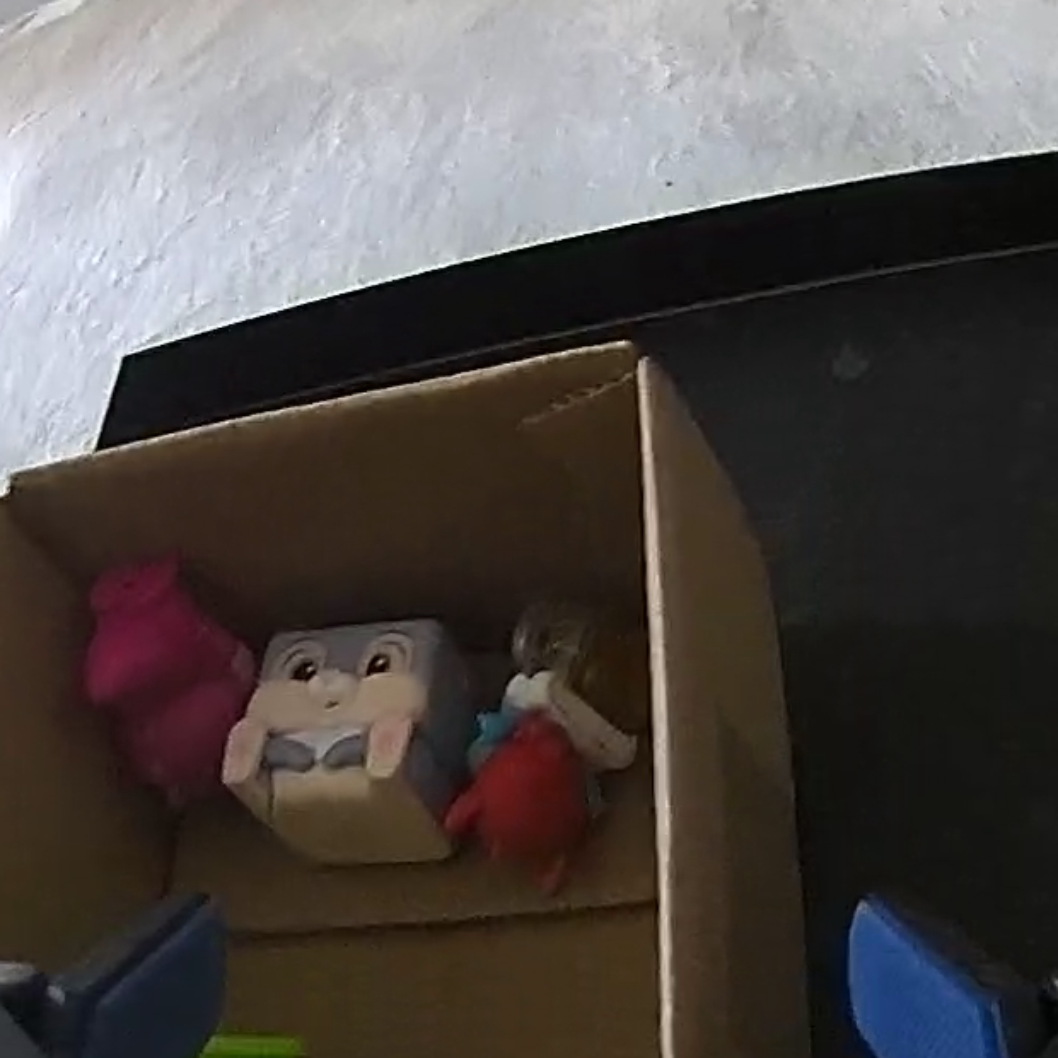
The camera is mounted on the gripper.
Looking from the camera, where would a wedge on the pink plush toy stop it from drifting sideways into the face-printed cube at x=352, y=736, left or right?
right
If the pink plush toy is struck on the side facing away from the face-printed cube at x=352, y=736, which way does it get knocked from the camera's view, right or left?
right
